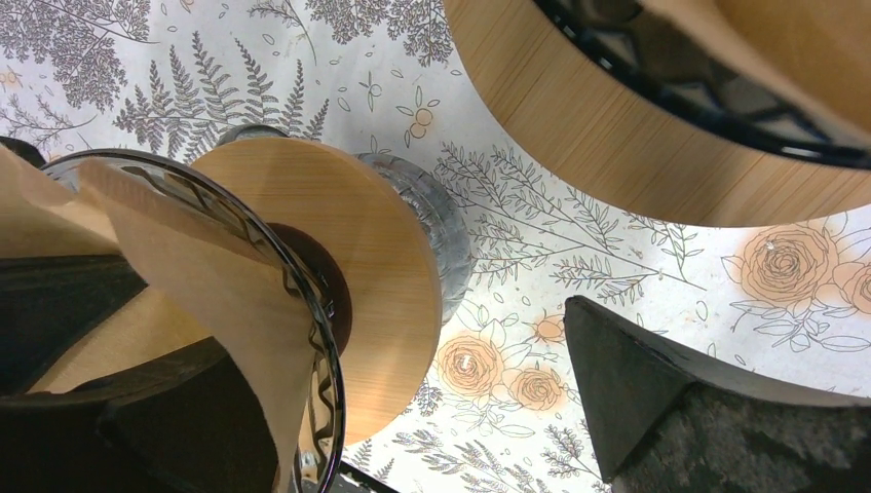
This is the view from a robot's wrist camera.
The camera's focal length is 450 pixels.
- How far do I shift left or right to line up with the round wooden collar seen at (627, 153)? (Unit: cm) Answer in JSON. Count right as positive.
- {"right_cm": 3.9}
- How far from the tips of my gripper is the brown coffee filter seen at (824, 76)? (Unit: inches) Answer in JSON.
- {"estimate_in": 4.4}
